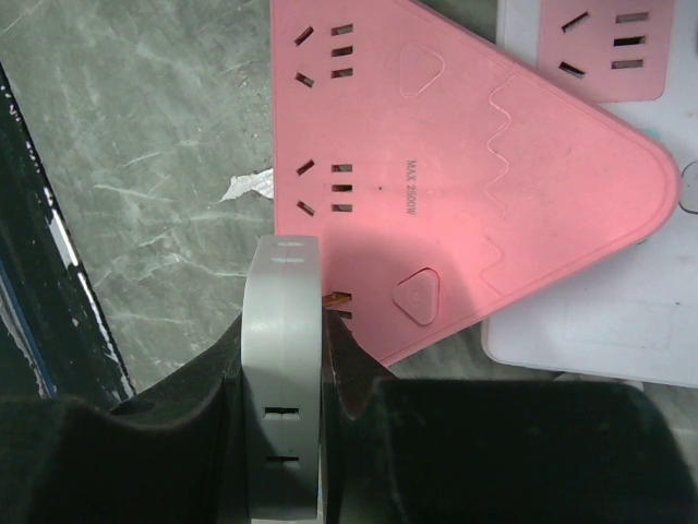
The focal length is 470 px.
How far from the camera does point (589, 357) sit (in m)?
0.157

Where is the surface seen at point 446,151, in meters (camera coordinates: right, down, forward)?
(0.027, -0.031, 0.133)

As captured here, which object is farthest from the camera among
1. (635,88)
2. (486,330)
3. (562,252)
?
(486,330)

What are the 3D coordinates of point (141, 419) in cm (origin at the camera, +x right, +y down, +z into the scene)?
(-2.9, 2.2, 6.3)

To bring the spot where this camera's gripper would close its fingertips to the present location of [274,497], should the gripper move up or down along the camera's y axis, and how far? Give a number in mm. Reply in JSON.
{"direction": "down", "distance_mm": 33}

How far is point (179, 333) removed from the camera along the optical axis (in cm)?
24.6

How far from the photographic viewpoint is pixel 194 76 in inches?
8.62

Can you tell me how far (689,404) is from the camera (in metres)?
0.179

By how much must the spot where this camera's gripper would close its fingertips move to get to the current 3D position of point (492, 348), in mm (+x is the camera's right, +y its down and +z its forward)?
(66, 12, 19)

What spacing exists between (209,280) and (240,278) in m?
0.018

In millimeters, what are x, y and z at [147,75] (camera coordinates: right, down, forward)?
(-100, -92, 227)

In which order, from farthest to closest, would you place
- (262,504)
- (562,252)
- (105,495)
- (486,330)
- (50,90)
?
(50,90), (486,330), (562,252), (262,504), (105,495)

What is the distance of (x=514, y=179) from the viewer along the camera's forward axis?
0.125 m

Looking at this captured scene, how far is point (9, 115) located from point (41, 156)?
3.4cm

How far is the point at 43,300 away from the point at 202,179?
0.137 m

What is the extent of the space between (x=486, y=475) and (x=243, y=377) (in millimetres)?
74

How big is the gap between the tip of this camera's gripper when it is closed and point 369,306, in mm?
24

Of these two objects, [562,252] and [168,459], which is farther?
[562,252]

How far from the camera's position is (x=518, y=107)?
0.123m

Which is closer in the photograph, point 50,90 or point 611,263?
point 611,263

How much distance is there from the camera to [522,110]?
12.3 centimetres

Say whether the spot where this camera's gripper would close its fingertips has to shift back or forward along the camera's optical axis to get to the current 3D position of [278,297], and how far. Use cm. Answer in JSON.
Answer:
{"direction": "back", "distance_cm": 4.8}

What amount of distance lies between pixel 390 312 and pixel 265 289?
57 millimetres

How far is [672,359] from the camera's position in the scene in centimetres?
15.0

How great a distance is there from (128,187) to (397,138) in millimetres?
166

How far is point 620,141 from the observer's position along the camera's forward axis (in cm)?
11.4

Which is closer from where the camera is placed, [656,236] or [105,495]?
[105,495]
